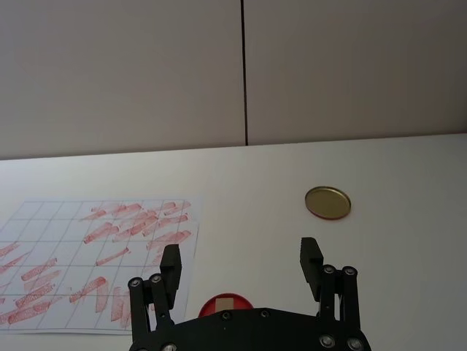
Hey, how wide's the gold round disc in centimetres? Answer: 6.6
How far off is the paper from whoever took this picture in centimetres? Answer: 38.6
